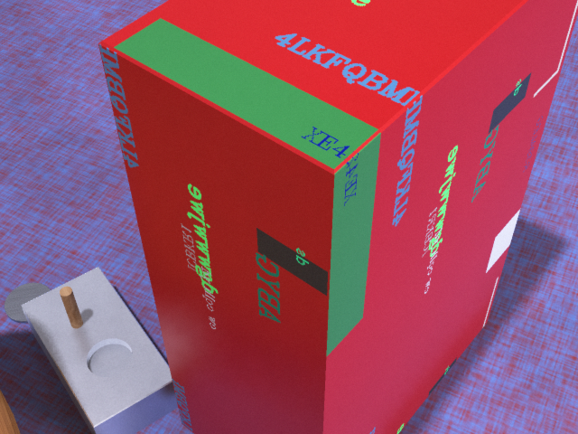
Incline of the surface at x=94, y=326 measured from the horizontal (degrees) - 0°
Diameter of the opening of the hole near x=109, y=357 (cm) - 2.1 centimeters
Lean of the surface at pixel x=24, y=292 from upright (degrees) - 90°
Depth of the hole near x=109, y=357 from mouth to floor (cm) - 0.5 centimeters
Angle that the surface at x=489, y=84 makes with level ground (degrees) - 90°
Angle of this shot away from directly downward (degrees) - 42°
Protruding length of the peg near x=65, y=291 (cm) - 2.6 centimeters
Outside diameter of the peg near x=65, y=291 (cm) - 0.6 centimeters
